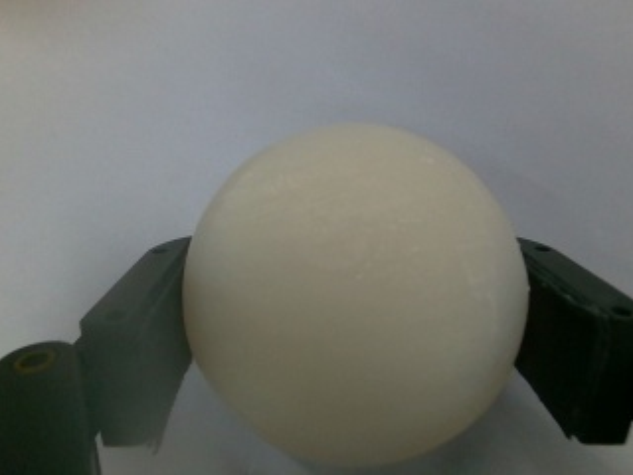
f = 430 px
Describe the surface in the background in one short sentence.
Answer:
The background is a plain, pale greyish-white surface.
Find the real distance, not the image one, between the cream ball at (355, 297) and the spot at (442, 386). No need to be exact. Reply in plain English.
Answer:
I'd say 0.02 m.
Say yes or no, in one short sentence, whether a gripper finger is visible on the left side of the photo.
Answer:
Yes, a gripper finger is visible on the left side.
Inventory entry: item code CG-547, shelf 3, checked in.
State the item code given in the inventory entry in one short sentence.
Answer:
The item code is CG-547.
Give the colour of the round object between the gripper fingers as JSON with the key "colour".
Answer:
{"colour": "cream"}
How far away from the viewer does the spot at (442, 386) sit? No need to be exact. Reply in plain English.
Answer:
It's 0.07 m away.
